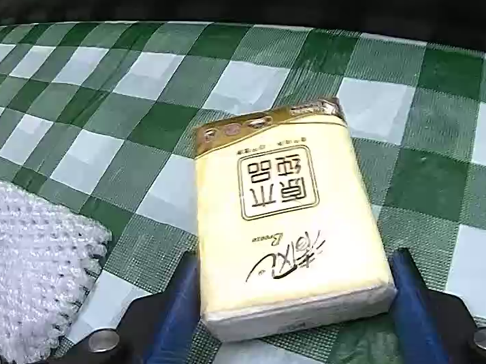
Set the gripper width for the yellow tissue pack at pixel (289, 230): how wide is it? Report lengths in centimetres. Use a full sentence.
The physical width of the yellow tissue pack at pixel (289, 230) comes out to 5.0 centimetres.
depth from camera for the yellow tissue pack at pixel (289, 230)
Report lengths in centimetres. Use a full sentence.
The yellow tissue pack at pixel (289, 230) has a depth from the camera of 11.3 centimetres.
